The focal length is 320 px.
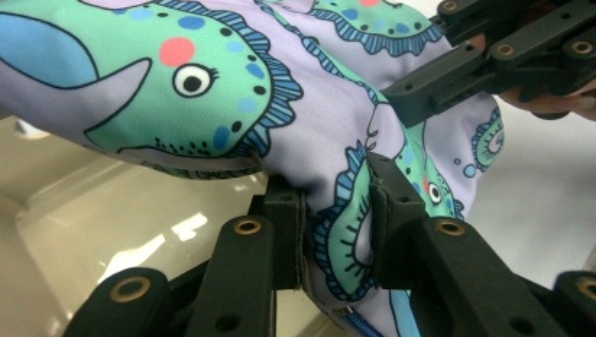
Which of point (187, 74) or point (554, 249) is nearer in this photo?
point (187, 74)

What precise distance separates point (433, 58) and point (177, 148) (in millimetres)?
111

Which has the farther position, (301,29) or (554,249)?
(554,249)

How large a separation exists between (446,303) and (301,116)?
0.160 feet

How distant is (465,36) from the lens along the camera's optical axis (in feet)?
0.484

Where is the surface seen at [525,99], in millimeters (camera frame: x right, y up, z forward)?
(115, 35, 156)

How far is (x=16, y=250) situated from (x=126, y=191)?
3.17 inches

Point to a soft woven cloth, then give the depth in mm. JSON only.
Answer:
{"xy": [233, 81], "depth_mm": 71}

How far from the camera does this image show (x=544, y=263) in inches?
11.89

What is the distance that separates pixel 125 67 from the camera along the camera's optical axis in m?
0.067

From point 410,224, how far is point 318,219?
0.022 meters

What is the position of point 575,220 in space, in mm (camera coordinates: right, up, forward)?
(299, -56, 333)

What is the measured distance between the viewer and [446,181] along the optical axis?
136 mm

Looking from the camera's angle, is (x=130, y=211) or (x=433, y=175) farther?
(x=130, y=211)

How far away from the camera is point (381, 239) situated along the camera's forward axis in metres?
0.076

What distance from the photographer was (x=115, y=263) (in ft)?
0.790

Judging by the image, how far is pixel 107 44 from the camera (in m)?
0.067

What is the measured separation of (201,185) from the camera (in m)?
0.283
